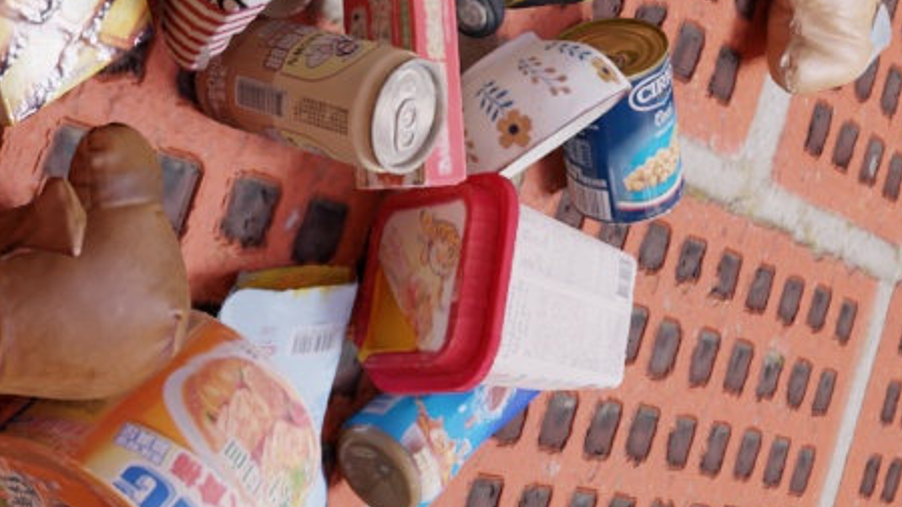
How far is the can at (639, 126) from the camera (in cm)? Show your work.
Edge pixels: (608, 18), (626, 224)
Real span: about 12.9 cm
Span in the image = sqrt((626 - 608)^2 + (224 - 18)^2) = 207 px
Focal length: about 1840 px
Distance = focal length * real span / span in the image = 1840 * 12.9 / 207 = 114.7 cm
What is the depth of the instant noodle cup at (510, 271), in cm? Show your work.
Edge pixels: (360, 280), (636, 280)
Real span: about 15.1 cm
Span in the image = 636 - 360 = 276 px
Distance = focal length * real span / span in the image = 1840 * 15.1 / 276 = 100.7 cm
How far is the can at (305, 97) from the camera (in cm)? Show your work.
Edge pixels: (197, 72), (431, 149)
Real span: about 11.8 cm
Span in the image = sqrt((431 - 197)^2 + (149 - 72)^2) = 246 px
Distance = focal length * real span / span in the image = 1840 * 11.8 / 246 = 88.3 cm
